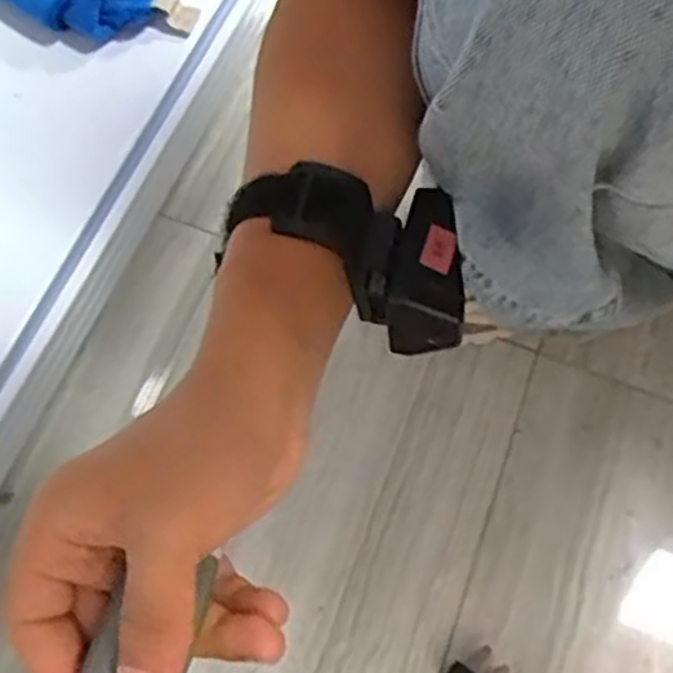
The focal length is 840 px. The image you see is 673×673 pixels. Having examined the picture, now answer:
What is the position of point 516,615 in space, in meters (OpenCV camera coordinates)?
(0.116, 0.180, 0.569)

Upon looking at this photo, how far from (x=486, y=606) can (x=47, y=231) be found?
438mm

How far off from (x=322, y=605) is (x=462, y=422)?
0.16m

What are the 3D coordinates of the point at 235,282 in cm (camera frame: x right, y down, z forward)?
(-3.6, -1.9, 29.5)

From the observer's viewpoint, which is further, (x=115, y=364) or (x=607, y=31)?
(x=115, y=364)

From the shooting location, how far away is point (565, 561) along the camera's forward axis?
58.4cm

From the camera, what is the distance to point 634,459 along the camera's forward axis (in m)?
0.61

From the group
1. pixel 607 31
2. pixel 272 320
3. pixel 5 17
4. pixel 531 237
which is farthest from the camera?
pixel 5 17

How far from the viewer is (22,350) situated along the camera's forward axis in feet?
1.60

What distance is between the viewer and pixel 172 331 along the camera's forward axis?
0.64m

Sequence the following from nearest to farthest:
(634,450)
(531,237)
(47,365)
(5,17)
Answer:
(531,237)
(47,365)
(5,17)
(634,450)

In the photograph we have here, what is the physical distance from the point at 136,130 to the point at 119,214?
13.4 cm

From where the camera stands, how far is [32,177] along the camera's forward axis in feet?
2.07

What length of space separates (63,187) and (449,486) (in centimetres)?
37.4

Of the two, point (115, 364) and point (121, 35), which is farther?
point (115, 364)

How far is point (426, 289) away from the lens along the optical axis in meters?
0.32

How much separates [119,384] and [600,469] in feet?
1.15

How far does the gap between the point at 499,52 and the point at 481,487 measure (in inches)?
15.85

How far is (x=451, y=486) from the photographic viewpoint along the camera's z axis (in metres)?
0.60

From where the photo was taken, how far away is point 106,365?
61.8 centimetres

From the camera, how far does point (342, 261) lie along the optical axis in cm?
32.9

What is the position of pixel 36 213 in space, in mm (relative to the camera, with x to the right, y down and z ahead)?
(-242, -100, 658)

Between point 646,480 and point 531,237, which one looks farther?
point 646,480
